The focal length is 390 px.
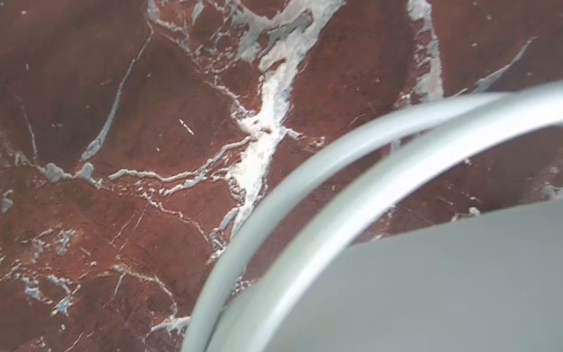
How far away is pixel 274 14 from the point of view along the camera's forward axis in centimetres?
17.3

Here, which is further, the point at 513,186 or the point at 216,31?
the point at 513,186

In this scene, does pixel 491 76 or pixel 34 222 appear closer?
pixel 34 222

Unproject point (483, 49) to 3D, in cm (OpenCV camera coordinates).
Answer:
(8.4, -5.1, 19.7)

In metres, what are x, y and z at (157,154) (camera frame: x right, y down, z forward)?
(-0.055, -0.009, 0.163)

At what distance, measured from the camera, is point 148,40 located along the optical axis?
0.159m

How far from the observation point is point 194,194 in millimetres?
168

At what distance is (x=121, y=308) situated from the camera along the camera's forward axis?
0.534ft

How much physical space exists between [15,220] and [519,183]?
226 millimetres

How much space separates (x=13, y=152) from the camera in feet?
0.482

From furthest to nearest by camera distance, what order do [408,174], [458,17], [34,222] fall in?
1. [458,17]
2. [34,222]
3. [408,174]

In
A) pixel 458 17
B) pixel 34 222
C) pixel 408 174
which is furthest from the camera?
pixel 458 17

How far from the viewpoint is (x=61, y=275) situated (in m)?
0.155

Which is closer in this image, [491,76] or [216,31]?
[216,31]

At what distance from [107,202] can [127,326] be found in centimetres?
5.4

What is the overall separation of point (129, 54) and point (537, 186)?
0.626ft

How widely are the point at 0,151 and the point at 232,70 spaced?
0.349 feet

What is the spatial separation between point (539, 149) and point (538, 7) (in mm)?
58

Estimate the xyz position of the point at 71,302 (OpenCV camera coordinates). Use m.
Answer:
(-0.093, 0.053, 0.157)

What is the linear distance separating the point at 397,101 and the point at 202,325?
0.137 metres

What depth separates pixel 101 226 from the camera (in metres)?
0.158

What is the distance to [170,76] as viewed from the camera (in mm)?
163

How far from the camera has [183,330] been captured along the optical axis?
17.1 cm
